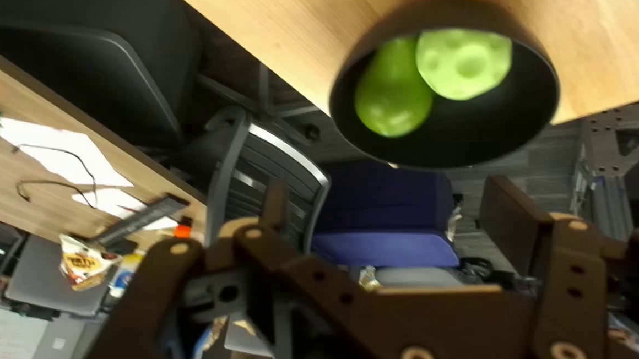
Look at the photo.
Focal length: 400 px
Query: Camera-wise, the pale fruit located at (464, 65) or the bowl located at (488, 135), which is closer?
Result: The pale fruit
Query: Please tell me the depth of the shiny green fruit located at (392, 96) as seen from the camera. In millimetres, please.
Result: Approximately 323 mm
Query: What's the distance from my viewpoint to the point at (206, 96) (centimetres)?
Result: Approximately 167.2 cm
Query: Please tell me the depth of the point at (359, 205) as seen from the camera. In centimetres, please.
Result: Approximately 196.7 cm
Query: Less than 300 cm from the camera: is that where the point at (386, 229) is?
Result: Yes
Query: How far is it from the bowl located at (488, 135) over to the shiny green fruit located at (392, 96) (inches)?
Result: Approximately 4.1 in
